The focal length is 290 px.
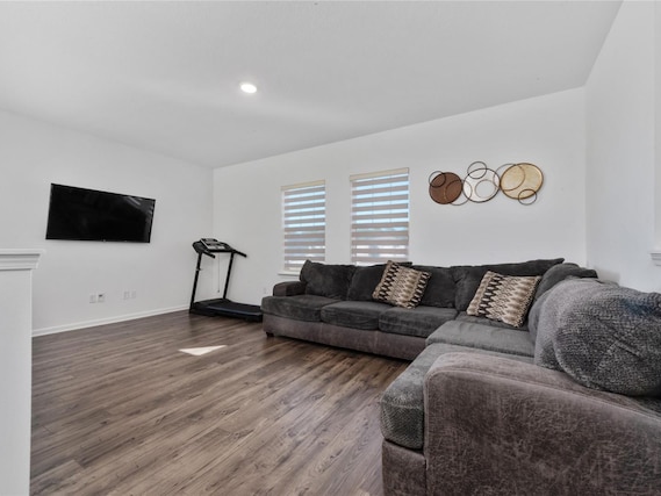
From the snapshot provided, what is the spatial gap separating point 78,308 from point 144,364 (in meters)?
1.97

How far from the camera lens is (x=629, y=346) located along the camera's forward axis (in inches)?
30.3

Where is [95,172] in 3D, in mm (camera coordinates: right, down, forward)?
(-3156, -1016, 3945)

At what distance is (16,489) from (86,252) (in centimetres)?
375

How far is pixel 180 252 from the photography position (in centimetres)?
497

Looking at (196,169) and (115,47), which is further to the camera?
(196,169)

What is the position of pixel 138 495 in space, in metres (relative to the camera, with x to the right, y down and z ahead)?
(-0.80, 1.03, 1.23)

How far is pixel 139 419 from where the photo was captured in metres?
1.77

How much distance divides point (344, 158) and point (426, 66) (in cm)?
177

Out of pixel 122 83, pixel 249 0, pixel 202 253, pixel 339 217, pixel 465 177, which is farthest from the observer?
pixel 202 253

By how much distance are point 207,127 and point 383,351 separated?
332 cm

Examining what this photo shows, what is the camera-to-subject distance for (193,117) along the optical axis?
3393 millimetres

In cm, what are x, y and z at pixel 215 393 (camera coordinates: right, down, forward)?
(-82, 104, 210)

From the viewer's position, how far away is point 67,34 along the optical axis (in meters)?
2.06

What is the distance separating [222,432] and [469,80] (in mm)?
3325

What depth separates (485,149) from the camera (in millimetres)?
3169

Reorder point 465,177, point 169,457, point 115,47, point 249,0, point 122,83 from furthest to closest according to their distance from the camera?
point 465,177 → point 122,83 → point 115,47 → point 249,0 → point 169,457

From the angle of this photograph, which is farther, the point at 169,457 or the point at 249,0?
the point at 249,0

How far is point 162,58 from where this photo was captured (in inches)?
92.0

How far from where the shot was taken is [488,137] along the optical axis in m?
3.15

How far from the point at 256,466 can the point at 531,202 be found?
3222 millimetres

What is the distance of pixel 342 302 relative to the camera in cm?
331

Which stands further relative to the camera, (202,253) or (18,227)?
(202,253)
